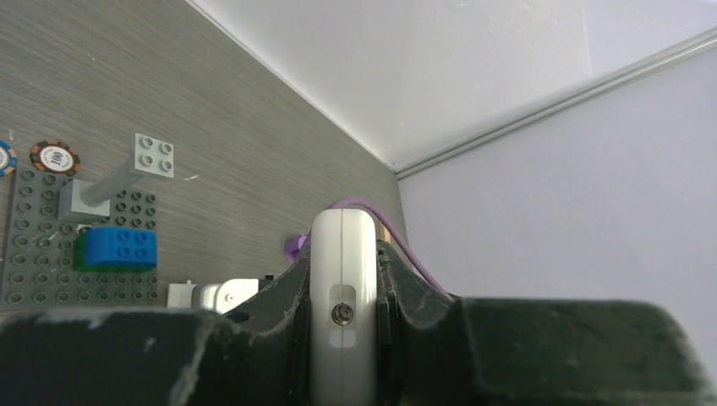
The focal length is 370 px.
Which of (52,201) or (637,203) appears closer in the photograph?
(52,201)

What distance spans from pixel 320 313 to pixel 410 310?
0.070 feet

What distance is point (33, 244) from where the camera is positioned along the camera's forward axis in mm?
316

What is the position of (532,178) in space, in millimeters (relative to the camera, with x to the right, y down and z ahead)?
(457, -68, 955)

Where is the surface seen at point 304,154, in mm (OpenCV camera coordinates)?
(-111, -102, 757)

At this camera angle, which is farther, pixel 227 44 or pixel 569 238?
pixel 569 238

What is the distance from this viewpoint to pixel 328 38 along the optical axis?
746mm

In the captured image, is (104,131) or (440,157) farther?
(440,157)

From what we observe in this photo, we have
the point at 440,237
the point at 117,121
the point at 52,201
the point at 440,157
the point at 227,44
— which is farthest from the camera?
the point at 440,157

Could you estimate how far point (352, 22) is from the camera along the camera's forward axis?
0.720 m

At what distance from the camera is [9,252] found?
0.988 ft

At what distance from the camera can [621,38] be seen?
82.6 cm

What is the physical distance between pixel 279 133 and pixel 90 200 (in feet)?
1.332

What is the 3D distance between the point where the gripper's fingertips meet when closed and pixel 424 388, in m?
0.094

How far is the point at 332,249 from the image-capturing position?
3.54 inches

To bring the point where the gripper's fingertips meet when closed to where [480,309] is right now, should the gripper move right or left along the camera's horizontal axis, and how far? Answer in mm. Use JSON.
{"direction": "right", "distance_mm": 16}

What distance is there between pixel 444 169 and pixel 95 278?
0.943 m

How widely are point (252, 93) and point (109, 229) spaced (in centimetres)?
41.2

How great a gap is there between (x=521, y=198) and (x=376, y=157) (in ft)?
1.366

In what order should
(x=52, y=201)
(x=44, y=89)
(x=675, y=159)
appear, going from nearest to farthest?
(x=52, y=201), (x=44, y=89), (x=675, y=159)

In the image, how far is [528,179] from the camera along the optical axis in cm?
96.0

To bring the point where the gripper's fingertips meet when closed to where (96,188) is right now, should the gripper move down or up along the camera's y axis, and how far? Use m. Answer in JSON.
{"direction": "up", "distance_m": 0.032}

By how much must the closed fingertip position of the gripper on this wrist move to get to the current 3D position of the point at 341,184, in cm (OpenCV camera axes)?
(-3.6, -6.2, 69.0)

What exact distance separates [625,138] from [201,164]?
0.933 m

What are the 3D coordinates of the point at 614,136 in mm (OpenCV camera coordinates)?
(621, -163, 877)

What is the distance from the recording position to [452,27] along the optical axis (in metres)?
0.755

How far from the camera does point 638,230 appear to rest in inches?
30.84
